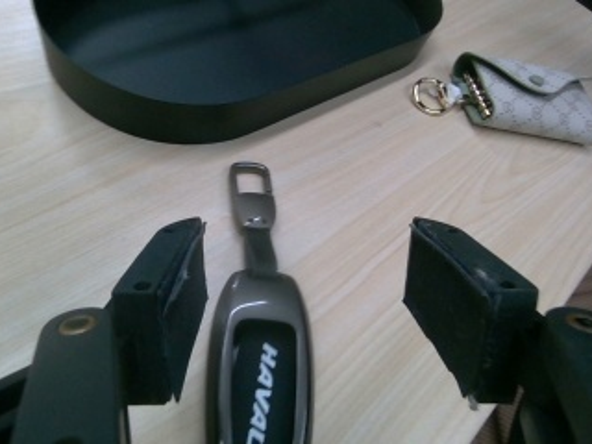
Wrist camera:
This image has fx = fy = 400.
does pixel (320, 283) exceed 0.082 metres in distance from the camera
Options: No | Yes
Yes
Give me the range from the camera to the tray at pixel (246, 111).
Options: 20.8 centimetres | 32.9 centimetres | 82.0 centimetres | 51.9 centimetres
20.8 centimetres
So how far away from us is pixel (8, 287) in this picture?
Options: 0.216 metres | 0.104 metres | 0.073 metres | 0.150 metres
0.150 metres
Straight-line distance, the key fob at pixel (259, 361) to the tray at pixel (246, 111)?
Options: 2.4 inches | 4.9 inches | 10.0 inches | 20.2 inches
4.9 inches
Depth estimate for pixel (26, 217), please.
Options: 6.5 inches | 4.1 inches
6.5 inches
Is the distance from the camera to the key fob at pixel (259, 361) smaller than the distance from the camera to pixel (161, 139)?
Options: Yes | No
Yes
